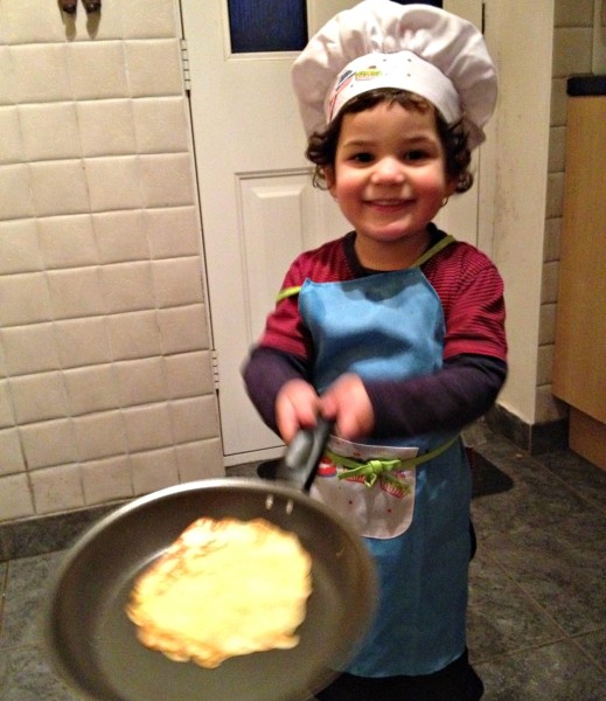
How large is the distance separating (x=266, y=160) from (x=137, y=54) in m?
0.44

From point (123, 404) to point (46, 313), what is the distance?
0.86 ft

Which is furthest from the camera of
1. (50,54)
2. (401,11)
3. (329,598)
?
(50,54)

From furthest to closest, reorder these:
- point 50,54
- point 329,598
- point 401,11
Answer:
point 50,54, point 401,11, point 329,598

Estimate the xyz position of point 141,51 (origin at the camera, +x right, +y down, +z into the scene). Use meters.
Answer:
(-0.31, -0.58, 1.40)

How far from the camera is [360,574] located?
2.04 feet

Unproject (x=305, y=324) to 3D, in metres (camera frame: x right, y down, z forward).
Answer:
(0.00, -0.03, 0.87)

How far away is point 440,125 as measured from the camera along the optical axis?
804 millimetres

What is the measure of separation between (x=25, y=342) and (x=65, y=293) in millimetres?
138

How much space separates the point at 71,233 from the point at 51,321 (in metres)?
0.19

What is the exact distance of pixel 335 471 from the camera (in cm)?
90

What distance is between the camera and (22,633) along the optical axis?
1.41m

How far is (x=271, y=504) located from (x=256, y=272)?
1.16 metres

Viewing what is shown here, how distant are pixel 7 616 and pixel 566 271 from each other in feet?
4.89

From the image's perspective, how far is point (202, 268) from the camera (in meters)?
1.59

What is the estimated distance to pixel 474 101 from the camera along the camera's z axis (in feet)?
2.83

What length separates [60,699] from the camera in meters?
1.25

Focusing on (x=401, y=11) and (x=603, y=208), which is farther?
(x=603, y=208)

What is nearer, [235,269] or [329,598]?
[329,598]

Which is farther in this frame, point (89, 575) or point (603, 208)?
point (603, 208)

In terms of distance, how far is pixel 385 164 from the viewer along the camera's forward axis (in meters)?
0.78

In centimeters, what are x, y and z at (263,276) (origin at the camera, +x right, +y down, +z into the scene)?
(-10, -19, 184)

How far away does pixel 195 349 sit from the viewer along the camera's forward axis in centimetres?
160
